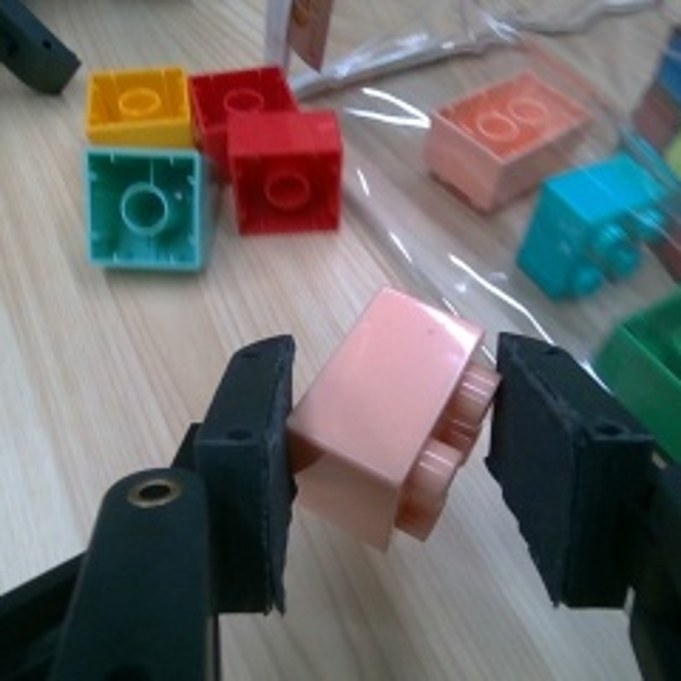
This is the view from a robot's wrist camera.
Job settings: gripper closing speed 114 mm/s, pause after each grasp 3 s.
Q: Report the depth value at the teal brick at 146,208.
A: Approximately 17.5 cm
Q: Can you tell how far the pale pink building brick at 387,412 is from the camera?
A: Approximately 8.0 cm
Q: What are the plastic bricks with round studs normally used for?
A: They are toys that click together for building things.
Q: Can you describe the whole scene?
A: Colourful plastic toy bricks are scattered on a light wood-grain surface, some of them upside down with their hollow undersides showing. Two black gripper jaws are on either side of a pink brick in the foreground. Clear, shiny plastic packaging lies across the right side, with more bricks in or under it.
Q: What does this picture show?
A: A black gripper is positioned around a pale pink toy brick above a wooden surface, with other colourful bricks and clear plastic behind it.
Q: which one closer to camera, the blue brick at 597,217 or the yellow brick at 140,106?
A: The blue brick
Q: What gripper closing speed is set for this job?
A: 114 mm/s
